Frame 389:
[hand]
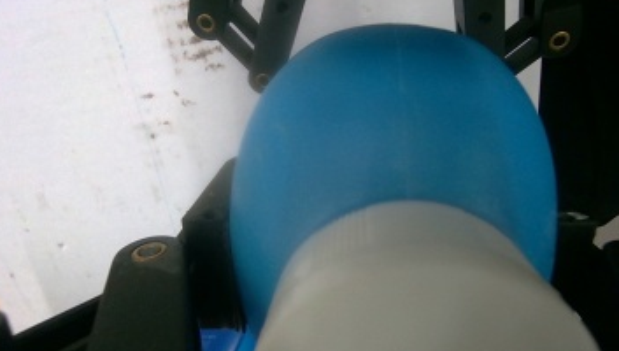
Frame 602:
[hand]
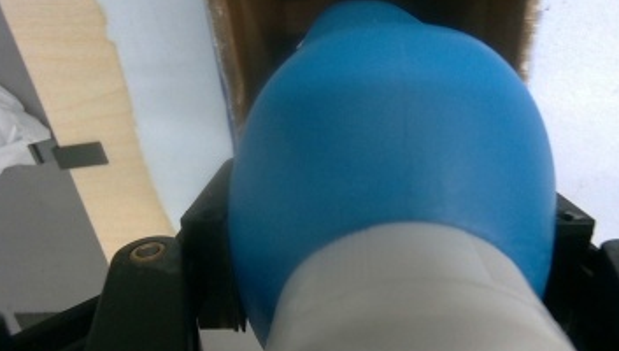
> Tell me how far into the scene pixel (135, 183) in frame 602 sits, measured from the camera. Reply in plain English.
About 0.350 meters.
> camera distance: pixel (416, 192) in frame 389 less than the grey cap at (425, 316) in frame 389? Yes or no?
no
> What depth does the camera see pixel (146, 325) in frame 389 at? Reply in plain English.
0.066 meters.
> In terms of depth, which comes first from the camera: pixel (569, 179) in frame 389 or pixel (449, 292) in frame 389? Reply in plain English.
Looks like pixel (449, 292) in frame 389.
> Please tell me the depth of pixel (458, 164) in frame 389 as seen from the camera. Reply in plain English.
Looks like 0.074 meters.
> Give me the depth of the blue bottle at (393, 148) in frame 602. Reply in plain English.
The depth is 0.065 meters.
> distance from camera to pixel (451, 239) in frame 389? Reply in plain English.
0.061 meters, roughly.
